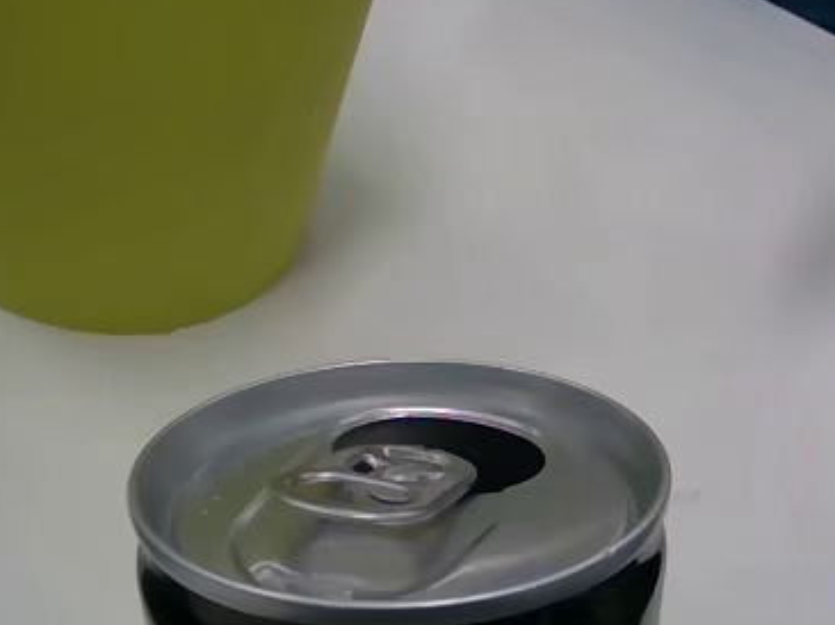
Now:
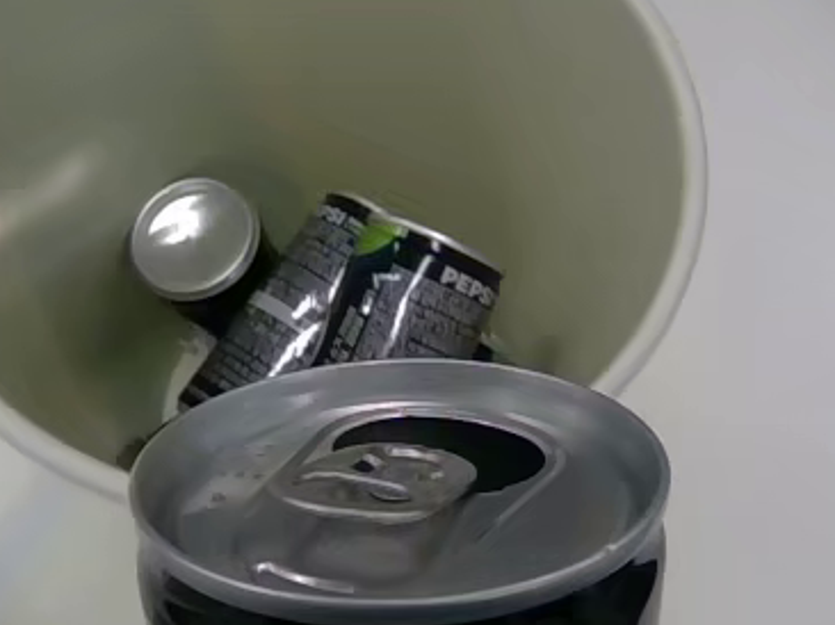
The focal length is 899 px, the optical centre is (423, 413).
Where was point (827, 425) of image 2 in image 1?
[663, 282]
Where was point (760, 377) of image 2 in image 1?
[594, 237]
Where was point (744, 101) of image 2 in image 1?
[579, 56]
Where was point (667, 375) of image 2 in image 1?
[498, 223]
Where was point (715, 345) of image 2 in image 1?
[548, 208]
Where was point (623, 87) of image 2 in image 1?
out of view
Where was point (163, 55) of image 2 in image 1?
out of view
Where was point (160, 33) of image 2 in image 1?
out of view
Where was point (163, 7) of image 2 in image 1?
out of view
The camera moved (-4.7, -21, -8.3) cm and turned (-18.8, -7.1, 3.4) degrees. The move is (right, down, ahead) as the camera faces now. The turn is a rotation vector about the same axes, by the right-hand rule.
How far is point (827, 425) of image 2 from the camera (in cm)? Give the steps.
Same point in image 1: (663, 282)
Lens distortion: small
With the camera's turn undone = (663, 282) rotated by (18.8, 7.1, -3.4) degrees = (805, -82)
Shift in y = -82 - 425 = -507 px
Pixels from centre = -82 - 413 = -495 px
Depth = (focal length * move down - pixels from centre * move ahead) / shift = (899 * (-21) - (-495) * (-8.3)) / (-507) = (-18879 - 4108.5) / (-507) = -22987.5 / (-507) = 45.3 cm
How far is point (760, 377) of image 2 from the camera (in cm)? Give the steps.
Same point in image 1: (594, 237)
Lens distortion: small
With the camera's turn undone = (594, 237) rotated by (18.8, 7.1, -3.4) degrees = (724, -133)
Shift in y = -133 - 377 = -510 px
Pixels from centre = -133 - 413 = -546 px
Depth = (focal length * move down - pixels from centre * move ahead) / shift = (899 * (-21) - (-546) * (-8.3)) / (-510) = (-18879 - 4531.8) / (-510) = -23410.8 / (-510) = 45.9 cm
